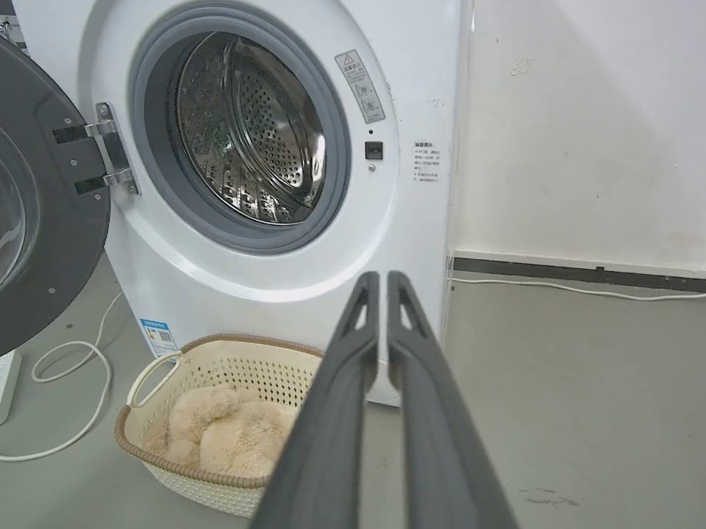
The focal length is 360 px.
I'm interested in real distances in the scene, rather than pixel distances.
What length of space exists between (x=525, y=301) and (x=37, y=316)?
1005 millimetres

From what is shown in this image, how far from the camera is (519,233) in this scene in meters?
0.97

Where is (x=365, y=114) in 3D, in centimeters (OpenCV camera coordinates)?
(1.5, -17.8, 42.6)

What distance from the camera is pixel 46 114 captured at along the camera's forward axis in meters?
0.48

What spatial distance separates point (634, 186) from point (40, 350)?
4.986ft

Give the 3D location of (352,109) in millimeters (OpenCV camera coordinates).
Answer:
(0, -185, 429)

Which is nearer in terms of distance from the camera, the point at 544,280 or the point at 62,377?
the point at 62,377

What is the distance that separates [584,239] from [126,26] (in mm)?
1041

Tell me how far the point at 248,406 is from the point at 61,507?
0.34 m

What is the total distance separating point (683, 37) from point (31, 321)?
1266 mm

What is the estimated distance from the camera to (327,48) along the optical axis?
0.40m

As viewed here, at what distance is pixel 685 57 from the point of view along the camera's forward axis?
0.67m

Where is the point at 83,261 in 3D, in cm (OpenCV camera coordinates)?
(-41.1, -0.4, 56.8)

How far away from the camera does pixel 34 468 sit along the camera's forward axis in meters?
0.64

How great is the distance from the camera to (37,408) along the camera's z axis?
756 millimetres

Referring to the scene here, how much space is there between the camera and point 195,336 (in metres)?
0.72

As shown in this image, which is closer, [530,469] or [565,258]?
[530,469]

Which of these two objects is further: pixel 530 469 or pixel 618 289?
pixel 618 289

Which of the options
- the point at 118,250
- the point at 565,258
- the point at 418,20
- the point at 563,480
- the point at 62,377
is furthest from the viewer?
the point at 565,258

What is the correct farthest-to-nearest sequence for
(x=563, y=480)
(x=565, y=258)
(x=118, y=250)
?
1. (x=565, y=258)
2. (x=118, y=250)
3. (x=563, y=480)

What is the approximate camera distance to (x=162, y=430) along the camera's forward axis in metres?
0.57

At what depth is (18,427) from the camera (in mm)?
715

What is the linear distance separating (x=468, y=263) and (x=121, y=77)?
35.22 inches
